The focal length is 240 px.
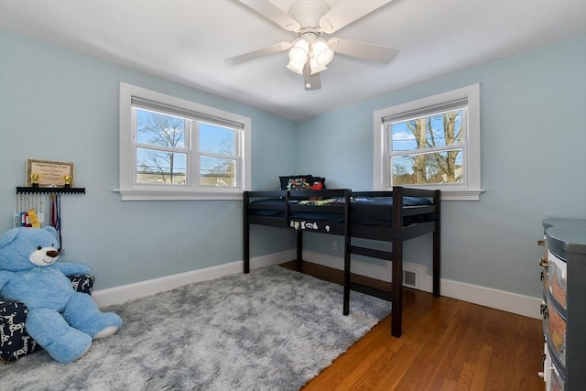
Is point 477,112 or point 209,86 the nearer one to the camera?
point 477,112

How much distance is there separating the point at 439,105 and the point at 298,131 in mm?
1846

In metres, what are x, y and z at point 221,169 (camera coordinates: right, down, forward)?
(-0.85, -0.30, 2.84)

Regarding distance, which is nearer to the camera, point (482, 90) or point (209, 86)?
point (482, 90)

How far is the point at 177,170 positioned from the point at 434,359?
8.57 feet

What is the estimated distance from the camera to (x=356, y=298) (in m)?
2.17

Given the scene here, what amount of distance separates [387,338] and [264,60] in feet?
7.48

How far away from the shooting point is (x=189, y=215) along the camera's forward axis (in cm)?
251

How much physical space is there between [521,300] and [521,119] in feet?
4.68

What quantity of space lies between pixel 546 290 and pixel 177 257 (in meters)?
2.68

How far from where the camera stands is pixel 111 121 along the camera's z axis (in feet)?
6.66

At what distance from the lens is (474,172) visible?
6.84 ft

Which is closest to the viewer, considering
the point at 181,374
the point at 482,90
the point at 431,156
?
the point at 181,374

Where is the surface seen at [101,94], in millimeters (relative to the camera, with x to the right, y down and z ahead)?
(-1593, -836, 1981)

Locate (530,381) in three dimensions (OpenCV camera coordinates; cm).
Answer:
(121, 94, 121)

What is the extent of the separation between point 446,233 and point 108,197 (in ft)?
9.96

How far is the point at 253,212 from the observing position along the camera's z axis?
2.87m

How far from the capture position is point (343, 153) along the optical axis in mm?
3037

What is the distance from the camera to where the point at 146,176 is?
2.29 metres

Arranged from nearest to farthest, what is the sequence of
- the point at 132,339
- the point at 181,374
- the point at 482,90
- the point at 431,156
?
the point at 181,374 < the point at 132,339 < the point at 482,90 < the point at 431,156

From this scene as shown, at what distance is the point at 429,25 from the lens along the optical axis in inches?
61.4

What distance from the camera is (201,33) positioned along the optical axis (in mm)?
1661

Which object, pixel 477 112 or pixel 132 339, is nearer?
pixel 132 339
